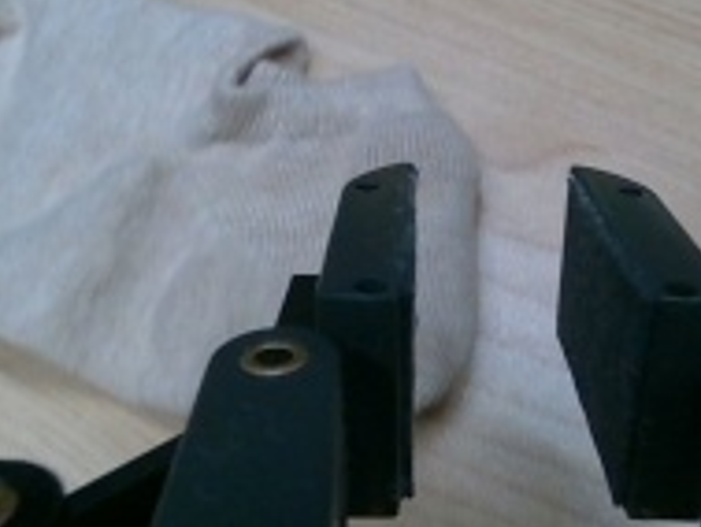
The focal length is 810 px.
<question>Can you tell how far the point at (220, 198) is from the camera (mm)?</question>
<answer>163 mm</answer>
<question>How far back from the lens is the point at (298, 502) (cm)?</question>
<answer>5.7 cm</answer>
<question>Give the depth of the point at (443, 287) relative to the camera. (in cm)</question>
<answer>14.1 cm</answer>
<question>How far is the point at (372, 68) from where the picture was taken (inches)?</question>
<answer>6.8 in</answer>
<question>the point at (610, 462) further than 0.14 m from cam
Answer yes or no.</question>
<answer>no</answer>
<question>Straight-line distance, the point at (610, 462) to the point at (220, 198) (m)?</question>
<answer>0.102 m</answer>
